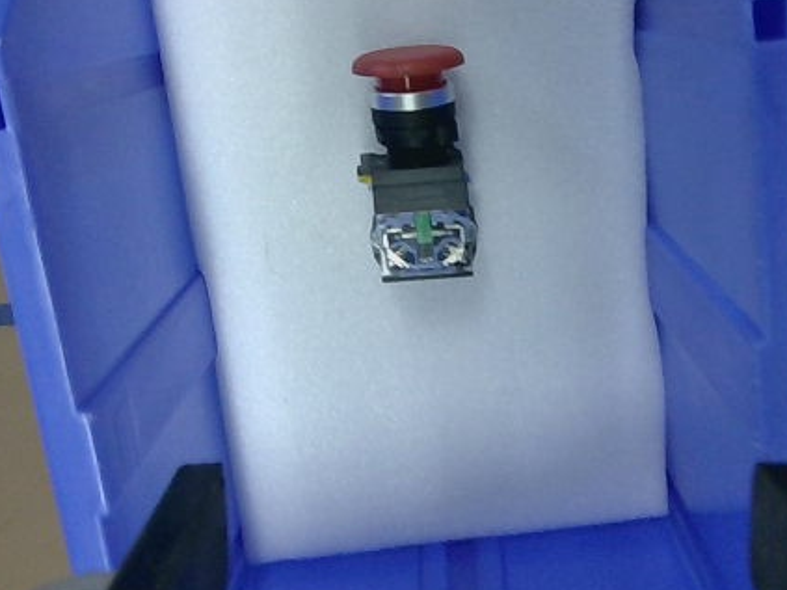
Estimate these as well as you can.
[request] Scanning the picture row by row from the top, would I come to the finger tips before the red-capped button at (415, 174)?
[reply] No.
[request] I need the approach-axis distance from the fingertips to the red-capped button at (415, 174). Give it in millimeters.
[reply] 135 mm.
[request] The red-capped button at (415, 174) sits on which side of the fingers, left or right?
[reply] Left.
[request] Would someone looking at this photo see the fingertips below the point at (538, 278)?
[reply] Yes.
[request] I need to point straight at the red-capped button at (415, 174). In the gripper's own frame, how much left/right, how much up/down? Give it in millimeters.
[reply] Left: 18 mm, up: 41 mm.
